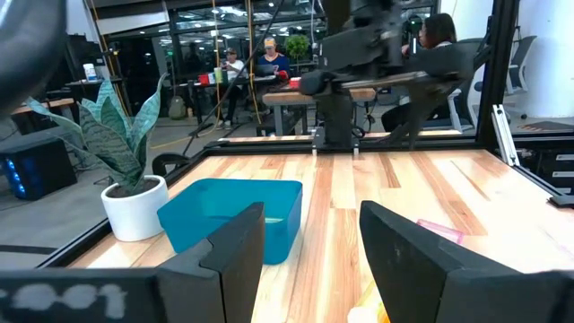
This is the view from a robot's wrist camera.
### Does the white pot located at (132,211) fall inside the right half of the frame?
no

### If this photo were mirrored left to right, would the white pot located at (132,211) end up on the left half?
no

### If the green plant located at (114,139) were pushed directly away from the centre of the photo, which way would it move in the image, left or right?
left

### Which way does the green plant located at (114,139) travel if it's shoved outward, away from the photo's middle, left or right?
left

